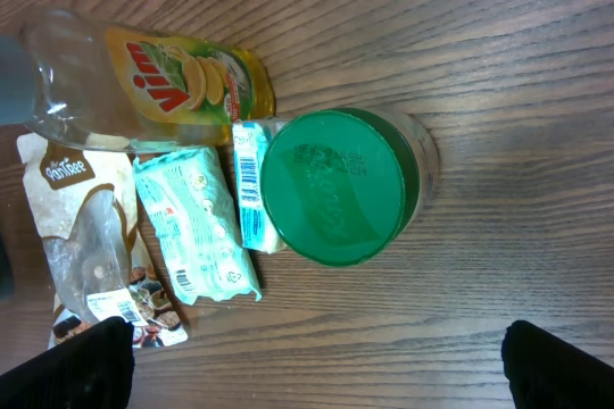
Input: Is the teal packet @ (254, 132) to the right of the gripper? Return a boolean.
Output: false
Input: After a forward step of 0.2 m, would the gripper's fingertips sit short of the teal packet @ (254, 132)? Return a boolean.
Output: false
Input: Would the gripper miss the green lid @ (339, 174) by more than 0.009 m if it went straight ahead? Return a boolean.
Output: true
